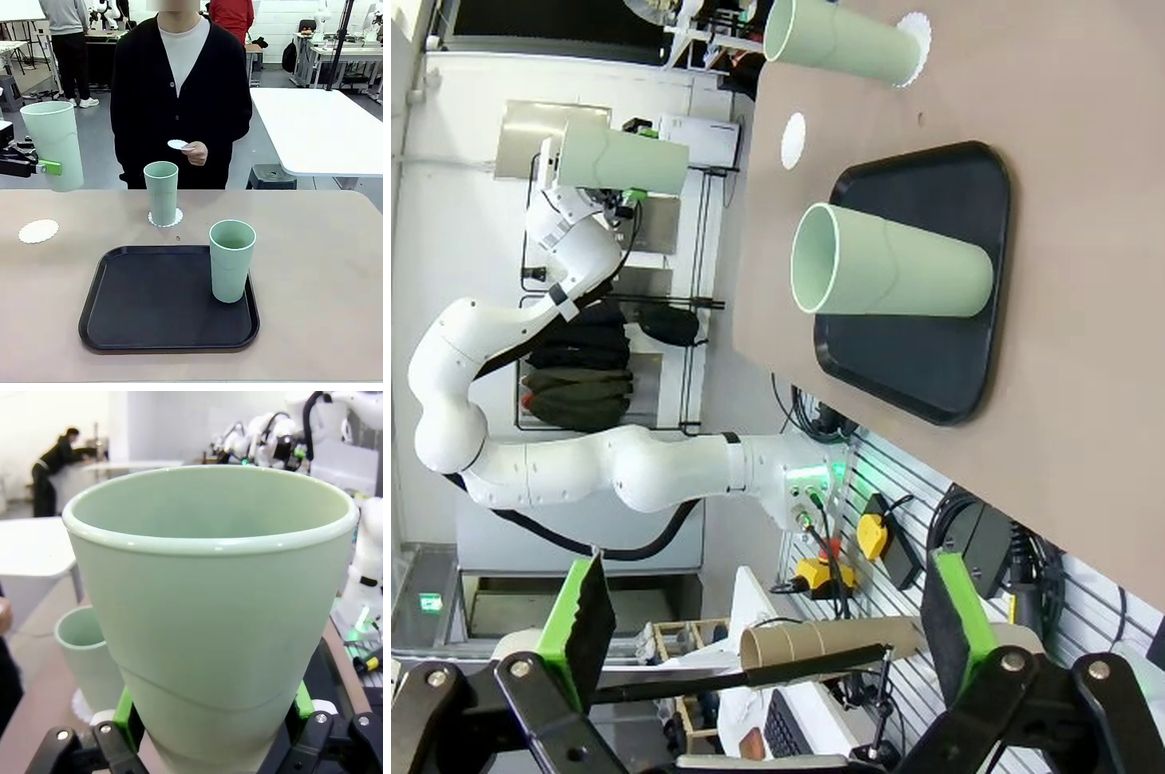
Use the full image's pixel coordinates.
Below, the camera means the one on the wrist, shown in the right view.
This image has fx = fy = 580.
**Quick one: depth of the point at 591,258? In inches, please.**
36.0 in.

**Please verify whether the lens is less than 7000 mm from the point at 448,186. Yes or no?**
Yes.

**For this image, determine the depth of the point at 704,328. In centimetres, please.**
441.9 cm.

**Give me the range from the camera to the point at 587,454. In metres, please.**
0.955 m.

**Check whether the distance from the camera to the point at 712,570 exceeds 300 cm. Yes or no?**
Yes.

